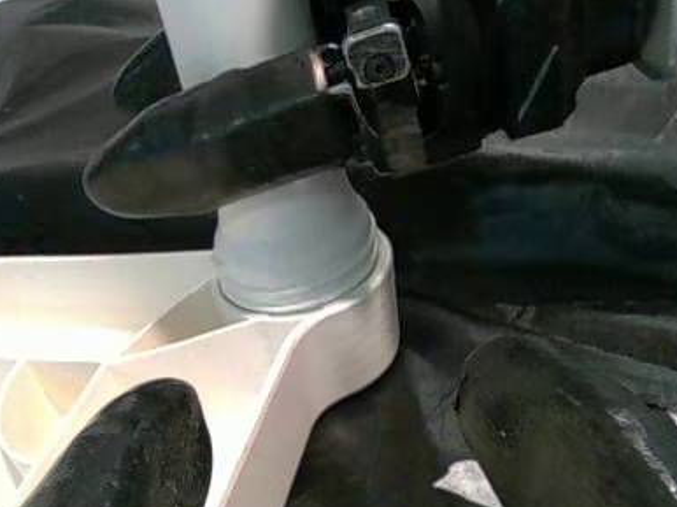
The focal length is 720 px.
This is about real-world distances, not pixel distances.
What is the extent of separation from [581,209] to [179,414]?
183 mm

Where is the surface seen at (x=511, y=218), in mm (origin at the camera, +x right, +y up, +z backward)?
(57, 11, -246)

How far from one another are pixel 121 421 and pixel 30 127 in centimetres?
35.0

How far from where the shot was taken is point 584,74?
159 millimetres

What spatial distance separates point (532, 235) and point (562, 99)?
0.092 meters

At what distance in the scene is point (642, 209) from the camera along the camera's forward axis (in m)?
0.233

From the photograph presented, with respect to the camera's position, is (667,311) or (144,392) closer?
(144,392)

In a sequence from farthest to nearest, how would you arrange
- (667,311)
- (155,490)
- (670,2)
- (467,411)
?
(667,311)
(670,2)
(467,411)
(155,490)

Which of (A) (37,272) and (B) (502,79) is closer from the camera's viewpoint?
(B) (502,79)

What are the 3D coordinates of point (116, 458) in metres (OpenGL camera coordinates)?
(-0.023, -0.021, -0.071)

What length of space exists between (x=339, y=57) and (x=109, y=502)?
0.375 feet

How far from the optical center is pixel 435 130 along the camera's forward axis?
6.38 inches

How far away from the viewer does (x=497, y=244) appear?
24.9 centimetres

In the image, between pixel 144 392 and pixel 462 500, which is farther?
pixel 462 500

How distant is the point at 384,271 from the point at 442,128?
59 millimetres

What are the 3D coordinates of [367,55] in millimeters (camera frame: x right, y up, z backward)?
(6, 41, -151)

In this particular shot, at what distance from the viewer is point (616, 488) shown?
0.067m

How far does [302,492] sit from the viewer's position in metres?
0.194

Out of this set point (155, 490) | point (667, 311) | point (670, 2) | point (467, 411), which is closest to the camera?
point (155, 490)

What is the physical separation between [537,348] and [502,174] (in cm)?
16.0

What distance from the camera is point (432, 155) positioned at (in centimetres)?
16.7

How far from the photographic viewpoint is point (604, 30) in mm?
154

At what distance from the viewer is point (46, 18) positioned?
52.9 cm
